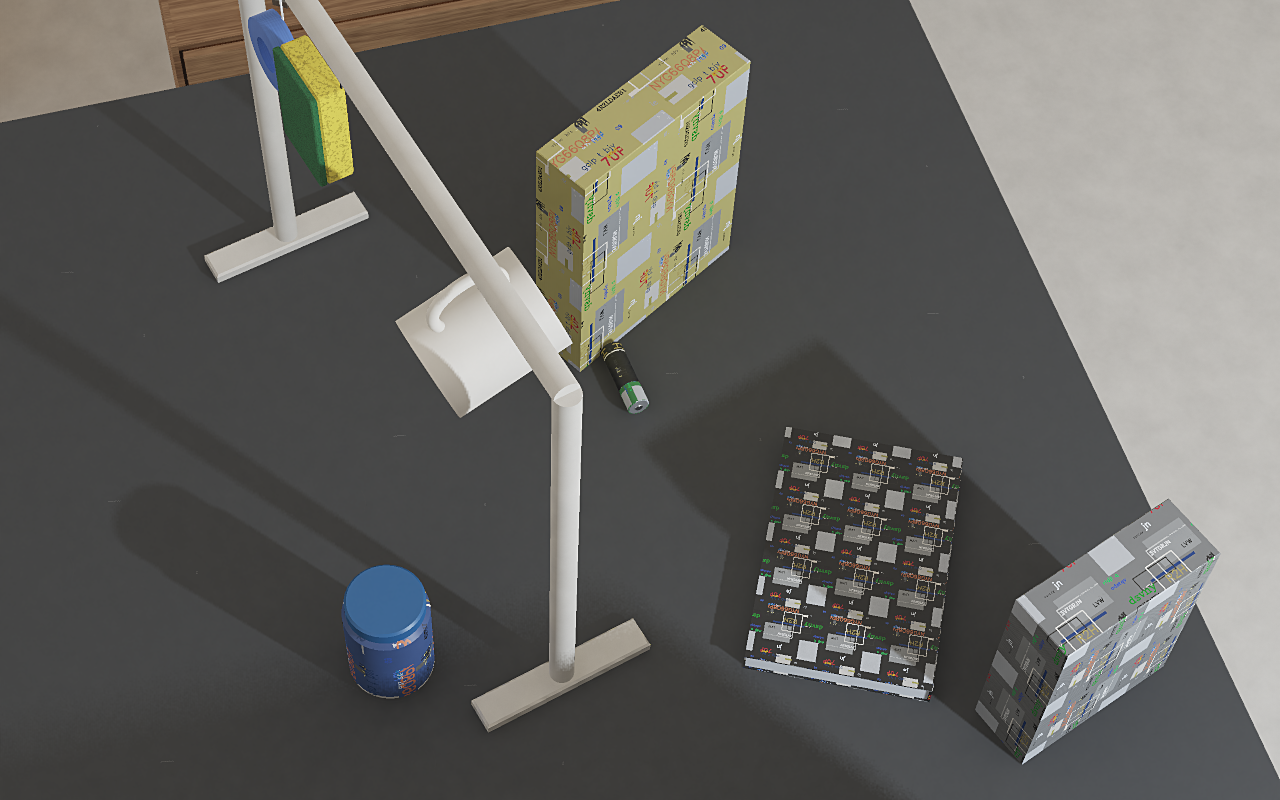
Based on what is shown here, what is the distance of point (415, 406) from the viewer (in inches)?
84.71

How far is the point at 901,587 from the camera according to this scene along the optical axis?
2043 millimetres

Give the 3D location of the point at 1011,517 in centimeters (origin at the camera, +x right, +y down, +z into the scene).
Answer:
(33.7, 10.7, 211.1)

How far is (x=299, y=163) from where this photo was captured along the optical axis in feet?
7.55

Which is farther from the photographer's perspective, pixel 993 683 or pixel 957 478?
pixel 957 478

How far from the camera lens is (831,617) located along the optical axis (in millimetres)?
2025

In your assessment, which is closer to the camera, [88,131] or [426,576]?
[426,576]

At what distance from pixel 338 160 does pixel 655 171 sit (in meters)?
0.29

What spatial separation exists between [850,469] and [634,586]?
22.6cm

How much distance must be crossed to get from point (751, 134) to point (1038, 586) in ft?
2.24

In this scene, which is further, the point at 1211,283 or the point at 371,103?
the point at 1211,283

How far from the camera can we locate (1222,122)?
3555mm

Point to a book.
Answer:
[855, 565]

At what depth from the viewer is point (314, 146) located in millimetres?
1860

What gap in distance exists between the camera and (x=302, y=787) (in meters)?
1.94

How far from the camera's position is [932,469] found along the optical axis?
2.11 m

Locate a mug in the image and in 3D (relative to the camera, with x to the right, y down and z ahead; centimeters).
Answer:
(476, 337), at (-12.2, -4.7, 173.4)

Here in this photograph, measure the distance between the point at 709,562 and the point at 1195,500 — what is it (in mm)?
1316

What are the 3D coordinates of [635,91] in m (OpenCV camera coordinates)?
(-0.004, -0.266, 2.005)
